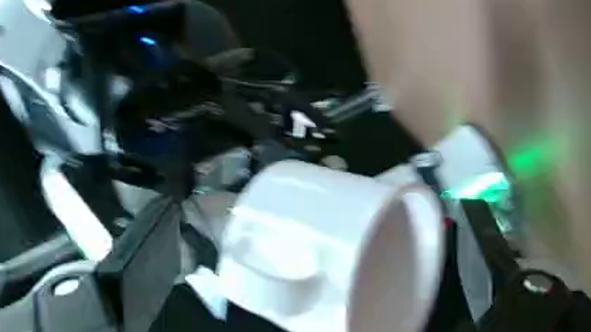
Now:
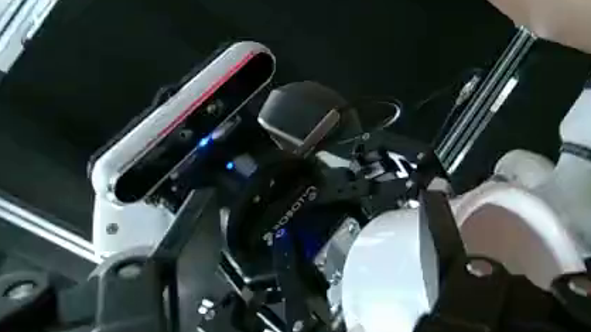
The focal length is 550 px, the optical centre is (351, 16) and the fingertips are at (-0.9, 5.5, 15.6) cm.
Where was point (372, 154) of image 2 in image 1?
[278, 106]
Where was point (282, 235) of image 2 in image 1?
[175, 129]
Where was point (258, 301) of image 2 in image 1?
[123, 169]
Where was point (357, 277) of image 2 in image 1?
[264, 207]
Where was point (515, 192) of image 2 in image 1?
[423, 199]
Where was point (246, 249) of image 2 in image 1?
[127, 123]
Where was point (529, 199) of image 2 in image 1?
[429, 210]
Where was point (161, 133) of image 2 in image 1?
out of view
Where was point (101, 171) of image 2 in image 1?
out of view
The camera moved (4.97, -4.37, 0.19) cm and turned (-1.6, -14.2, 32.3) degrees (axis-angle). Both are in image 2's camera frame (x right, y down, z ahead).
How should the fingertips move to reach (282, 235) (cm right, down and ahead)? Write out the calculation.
In image 1: (175, 129)
Lens distortion: small
Without the rotation = (175, 129) rotated by (1.6, 14.2, -32.3) degrees = (390, 147)
Shift in x = 390 - 282 = 108 px
Pixels from centre = 390 - 351 = 39 px
Depth = (focal length · move right - pixels from centre · move ahead) / shift = (550 · 4.97 - 39 · 0.19) / 108 = (2733.5 - 7.41) / 108 = 2726.09 / 108 = 25.2 cm
Right of the camera = (x - centre x) · depth / focal length = (282 - 351) · 25.2 / 550 = -3.2 cm
Down from the camera = (y - centre y) · depth / focal length = (235 - 16) · 25.2 / 550 = 10.0 cm
Offset = (right, down, depth) - fingertips = (-3.2, 10.0, 25.2) - (-0.9, 5.5, 15.6) = (-2.3, 4.5, 9.6) cm
Between the fingers? no
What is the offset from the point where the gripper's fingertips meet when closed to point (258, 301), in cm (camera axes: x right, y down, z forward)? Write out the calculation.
In image 1: (123, 169)
Lens distortion: small
Without the rotation = (123, 169) rotated by (1.6, 14.2, -32.3) degrees = (369, 203)
Shift in x = 369 - 258 = 111 px
Pixels from centre = 369 - 351 = 18 px
Depth = (focal length · move right - pixels from centre · move ahead) / shift = (550 · 4.97 - 18 · 0.19) / 111 = (2733.5 - 3.42) / 111 = 2730.08 / 111 = 24.6 cm
Right of the camera ≈ -4.2 cm
Down from the camera ≈ 12.9 cm
Offset = (right, down, depth) - fingertips = (-4.2, 12.9, 24.6) - (-0.9, 5.5, 15.6) = (-3.3, 7.4, 9.0) cm
Between the fingers? no
